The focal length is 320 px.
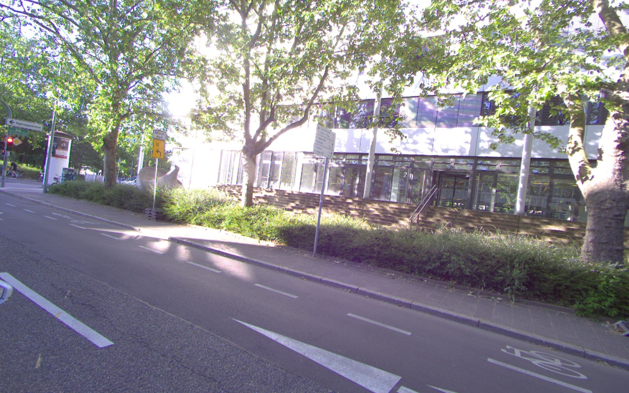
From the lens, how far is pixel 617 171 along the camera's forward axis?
6.63m

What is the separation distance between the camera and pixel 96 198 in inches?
643

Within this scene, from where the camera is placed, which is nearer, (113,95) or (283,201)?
(113,95)

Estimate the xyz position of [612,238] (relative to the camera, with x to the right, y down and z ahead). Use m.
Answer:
(6.02, 0.65, 6.55)

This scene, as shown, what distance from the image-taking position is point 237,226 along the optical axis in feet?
36.6

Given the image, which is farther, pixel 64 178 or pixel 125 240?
pixel 64 178

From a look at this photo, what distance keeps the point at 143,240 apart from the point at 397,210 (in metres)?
11.6

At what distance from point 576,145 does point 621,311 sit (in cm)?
367

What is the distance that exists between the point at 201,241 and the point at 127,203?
24.2 feet

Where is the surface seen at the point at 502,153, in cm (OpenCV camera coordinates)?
(1054, -284, 1831)

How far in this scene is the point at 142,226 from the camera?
11.5 meters

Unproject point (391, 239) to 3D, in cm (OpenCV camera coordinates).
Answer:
(212, 91, 903)

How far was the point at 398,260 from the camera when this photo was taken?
8311 millimetres

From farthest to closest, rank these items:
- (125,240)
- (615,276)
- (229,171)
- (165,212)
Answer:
(229,171)
(165,212)
(125,240)
(615,276)

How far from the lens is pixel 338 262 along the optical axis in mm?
8895

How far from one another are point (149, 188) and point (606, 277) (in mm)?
15520

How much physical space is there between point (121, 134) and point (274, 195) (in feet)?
30.8

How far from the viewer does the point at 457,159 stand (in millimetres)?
24108

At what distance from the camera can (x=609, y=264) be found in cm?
652

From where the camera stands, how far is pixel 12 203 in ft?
46.1

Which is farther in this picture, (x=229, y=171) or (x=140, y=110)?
(x=229, y=171)

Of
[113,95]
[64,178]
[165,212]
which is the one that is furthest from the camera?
[64,178]

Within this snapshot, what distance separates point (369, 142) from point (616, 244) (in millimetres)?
17044
